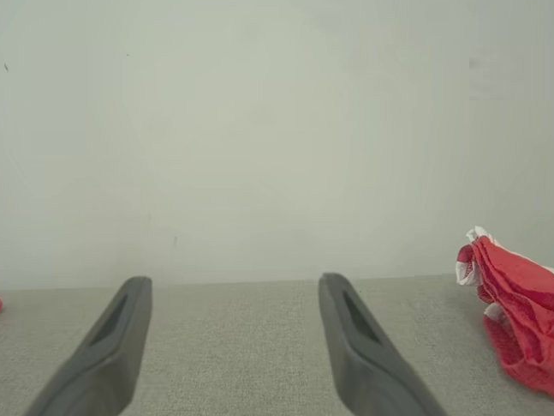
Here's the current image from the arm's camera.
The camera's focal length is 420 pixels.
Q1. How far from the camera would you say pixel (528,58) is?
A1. 20.6 inches

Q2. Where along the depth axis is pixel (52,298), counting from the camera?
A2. 16.6 inches

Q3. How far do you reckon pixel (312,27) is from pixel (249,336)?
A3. 14.5 inches

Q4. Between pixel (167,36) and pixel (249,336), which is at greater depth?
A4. Pixel (167,36)

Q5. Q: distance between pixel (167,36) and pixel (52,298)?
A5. 13.2 inches

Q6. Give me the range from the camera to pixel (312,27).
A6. 20.6 inches

